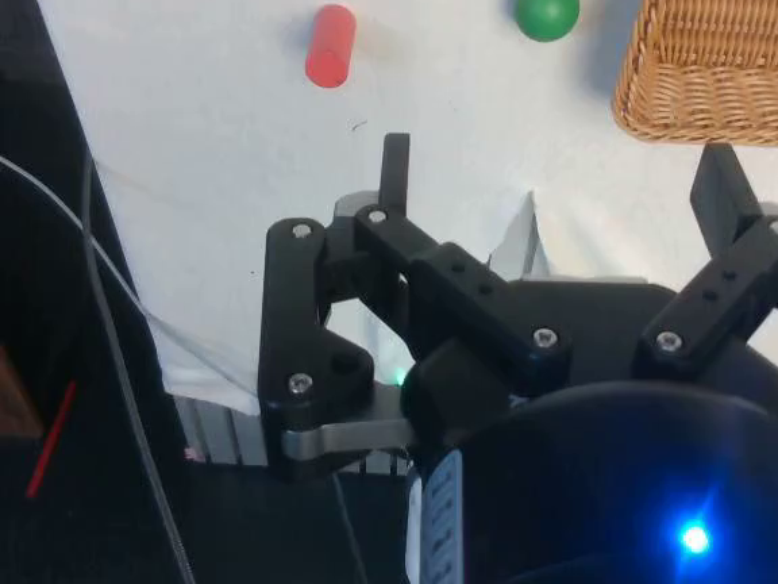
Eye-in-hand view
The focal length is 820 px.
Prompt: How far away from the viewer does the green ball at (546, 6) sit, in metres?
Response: 0.530 metres

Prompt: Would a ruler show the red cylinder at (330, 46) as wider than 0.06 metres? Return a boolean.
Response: False

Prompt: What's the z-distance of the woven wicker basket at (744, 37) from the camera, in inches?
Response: 22.3 inches

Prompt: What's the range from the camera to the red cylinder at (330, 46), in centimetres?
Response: 54.2 centimetres

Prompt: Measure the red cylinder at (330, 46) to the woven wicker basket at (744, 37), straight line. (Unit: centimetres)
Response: 28.2 centimetres

